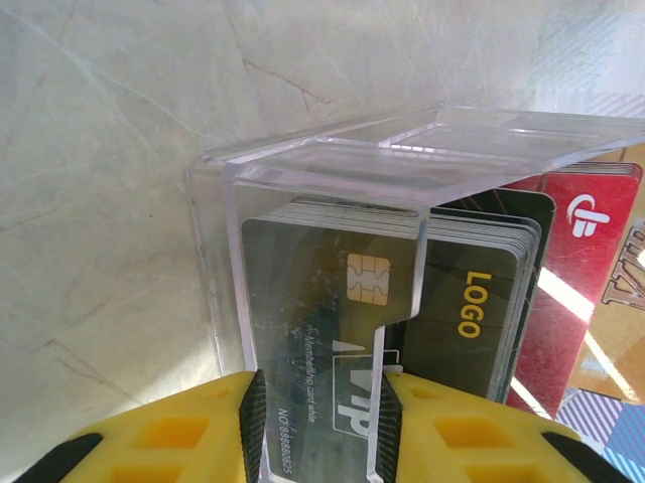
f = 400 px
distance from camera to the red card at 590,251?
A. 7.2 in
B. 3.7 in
B.
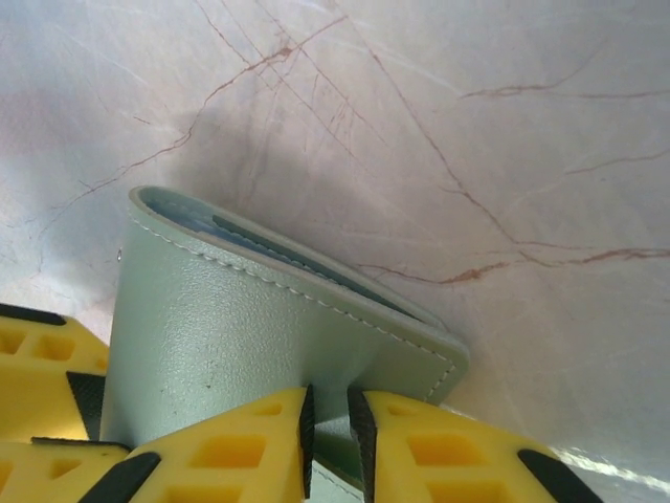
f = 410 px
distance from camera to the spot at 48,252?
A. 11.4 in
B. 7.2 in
B.
